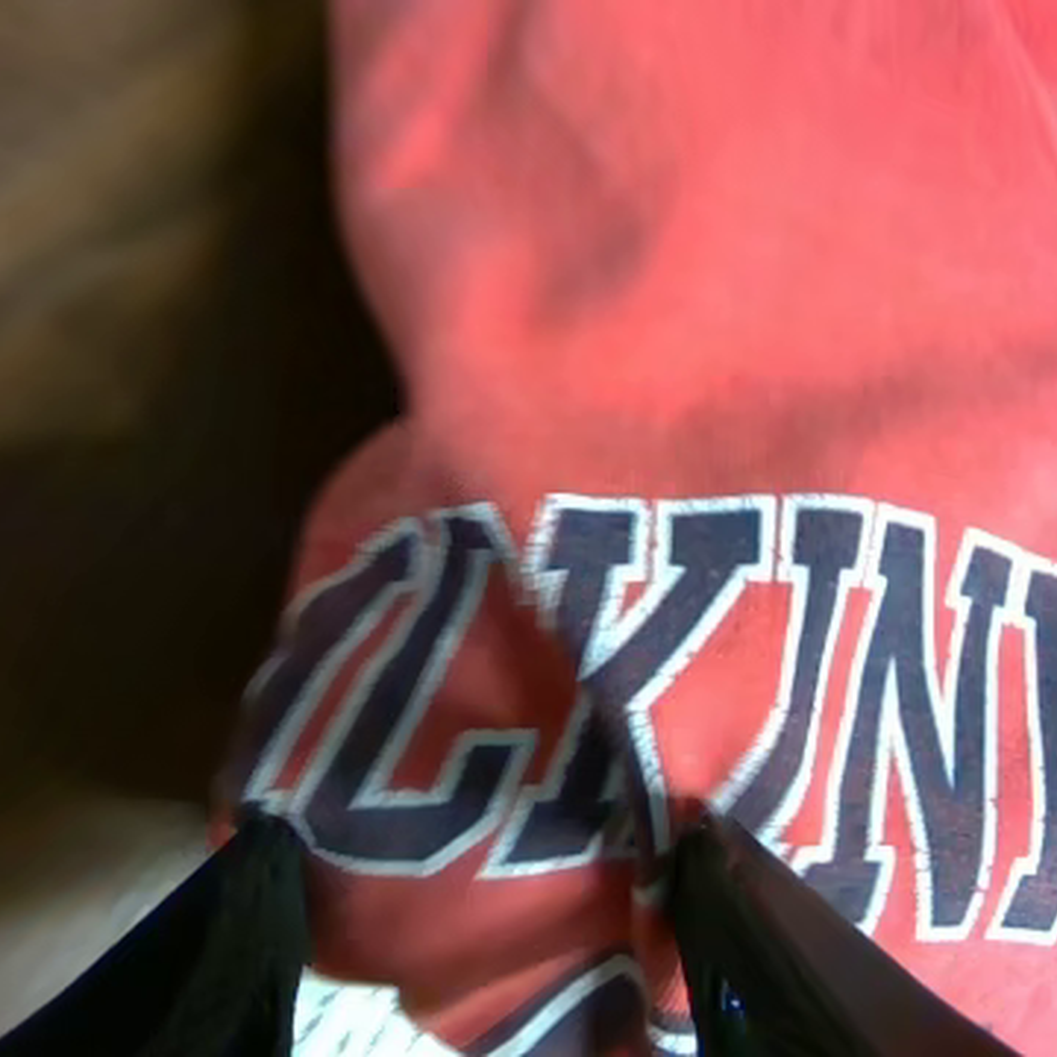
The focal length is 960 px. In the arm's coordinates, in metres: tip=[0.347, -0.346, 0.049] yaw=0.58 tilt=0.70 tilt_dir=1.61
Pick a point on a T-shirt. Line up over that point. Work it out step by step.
T-shirt: at (770, 556)
Where the gripper would land: (485, 866)
Offset right in the image ≈ 0.027 m
Offset up in the image ≈ 0.032 m
Image right, in the arm's axes = (cos(yaw), sin(yaw)) = (cos(0.58), sin(0.58)) = (0.836, 0.548)
Image up, in the arm's axes = (-sin(yaw), cos(yaw)) = (-0.548, 0.836)
Move = offset right · image right + offset up · image up = 0.027 · (0.836, 0.548) + 0.032 · (-0.548, 0.836) = (0.005, 0.042) m
Goal = tip + move = (0.347, -0.346) + (0.005, 0.042) = (0.352, -0.304) m
Distance to move = √(0.005² + 0.042²) = 0.042 m
Already lined up (within 0.02 m)? 0.042 ≥ 0.02, so no
